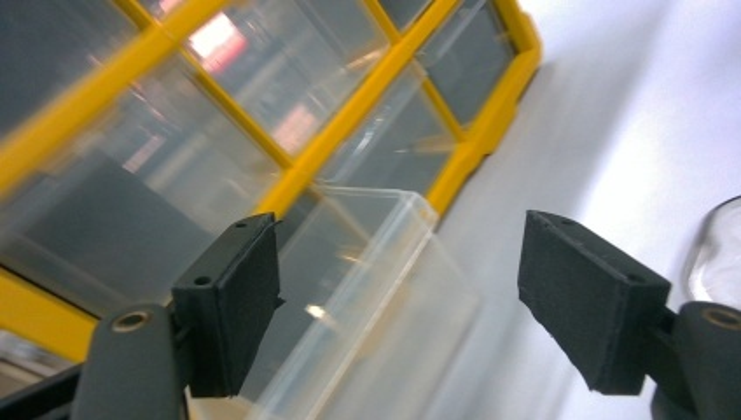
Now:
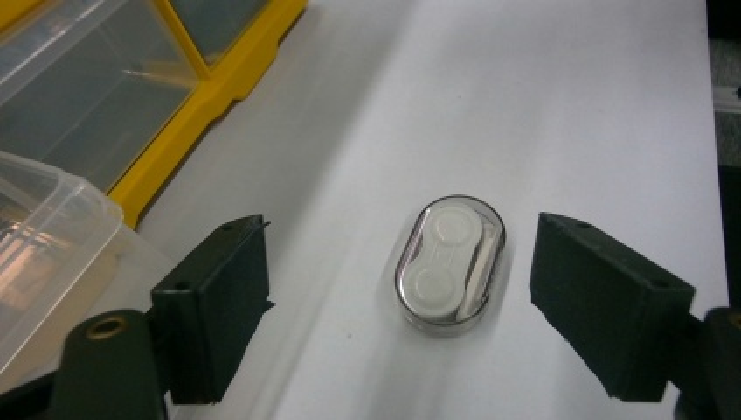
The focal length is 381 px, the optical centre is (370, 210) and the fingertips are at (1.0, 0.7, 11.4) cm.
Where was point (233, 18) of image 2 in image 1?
[478, 91]
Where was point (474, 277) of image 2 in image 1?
out of view
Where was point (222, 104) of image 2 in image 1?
[475, 159]
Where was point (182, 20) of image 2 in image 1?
[445, 99]
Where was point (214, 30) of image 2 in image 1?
[465, 104]
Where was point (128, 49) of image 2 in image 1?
[404, 134]
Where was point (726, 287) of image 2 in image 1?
out of view
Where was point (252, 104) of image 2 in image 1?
[500, 155]
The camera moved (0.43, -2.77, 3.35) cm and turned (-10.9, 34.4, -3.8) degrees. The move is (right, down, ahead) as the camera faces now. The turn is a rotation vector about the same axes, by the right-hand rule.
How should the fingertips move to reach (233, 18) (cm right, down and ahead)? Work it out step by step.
Same point in image 1: (478, 91)
Lens distortion: small, but the parallax is too slight for a reliable depth
Estimated depth ~ 26.6 cm
Right of the camera ~ -9.7 cm
Down from the camera ~ -13.5 cm
Offset = (right, down, depth) - fingertips = (-9.7, -13.5, 26.6) - (1.0, 0.7, 11.4) = (-10.7, -14.2, 15.2) cm
Between the fingers? no
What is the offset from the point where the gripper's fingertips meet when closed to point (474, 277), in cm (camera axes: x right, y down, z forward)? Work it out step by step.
Same point in image 1: out of view, so can't triangulate
Estimated depth ~ 16.1 cm
Right of the camera = (x - centre x) * depth / focal length = (474 - 370) * 16.1 / 381 = 4.4 cm
Down from the camera = (y - centre y) * depth / focal length = (277 - 210) * 16.1 / 381 = 2.8 cm
Offset = (right, down, depth) - fingertips = (4.4, 2.8, 16.1) - (1.0, 0.7, 11.4) = (3.4, 2.1, 4.7) cm
Between the fingers? no
